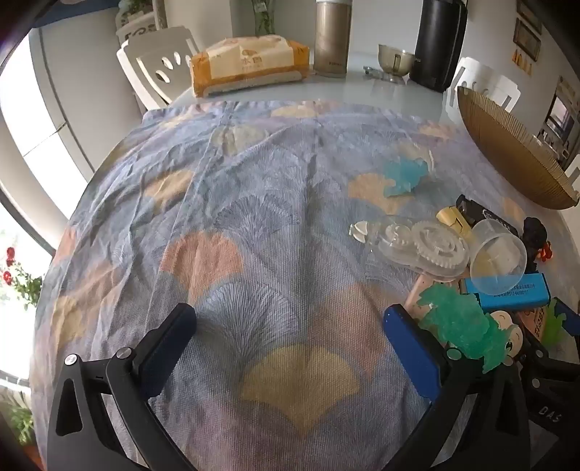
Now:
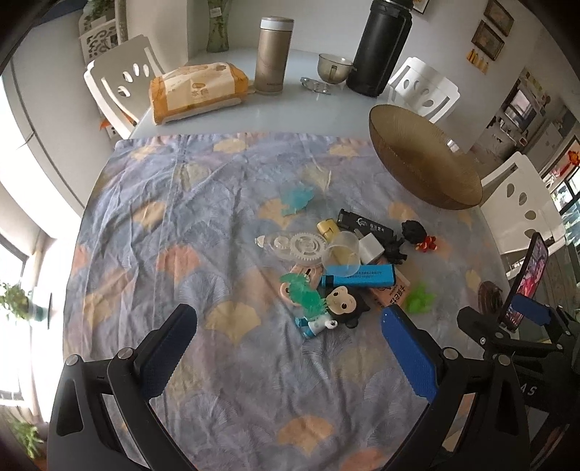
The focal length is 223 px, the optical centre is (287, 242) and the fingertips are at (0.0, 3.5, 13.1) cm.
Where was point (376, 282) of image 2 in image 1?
[530, 301]
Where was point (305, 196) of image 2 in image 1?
[417, 170]
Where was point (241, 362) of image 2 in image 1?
[309, 462]
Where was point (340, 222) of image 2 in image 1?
[464, 212]
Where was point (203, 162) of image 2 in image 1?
[257, 125]
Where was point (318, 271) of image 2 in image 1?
[454, 287]
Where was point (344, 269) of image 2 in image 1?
[492, 282]
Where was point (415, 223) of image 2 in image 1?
[537, 222]
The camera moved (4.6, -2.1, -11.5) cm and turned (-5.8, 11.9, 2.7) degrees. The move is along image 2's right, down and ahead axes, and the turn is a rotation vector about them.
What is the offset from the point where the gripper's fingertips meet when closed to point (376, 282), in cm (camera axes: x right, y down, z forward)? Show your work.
Match in image 1: (530, 301)
Lens distortion: too large to triangulate
Depth by eye ≈ 21.7 cm
Right of the camera ≈ 9.3 cm
Down from the camera ≈ 4.2 cm
Offset = (right, down, depth) - fingertips = (9.3, 4.2, 21.7) - (0.0, 3.5, 13.1) = (9.3, 0.7, 8.6) cm
Between the fingers? no
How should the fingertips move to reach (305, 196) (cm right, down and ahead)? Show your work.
Match in image 1: (417, 170)
Lens distortion: too large to triangulate
Depth by eye ≈ 27.8 cm
Right of the camera = (x - centre x) × depth / focal length = (305 - 287) × 27.8 / 223 = 2.2 cm
Down from the camera = (y - centre y) × depth / focal length = (196 - 242) × 27.8 / 223 = -5.7 cm
Offset = (right, down, depth) - fingertips = (2.2, -5.7, 27.8) - (0.0, 3.5, 13.1) = (2.2, -9.2, 14.7) cm
Between the fingers? no
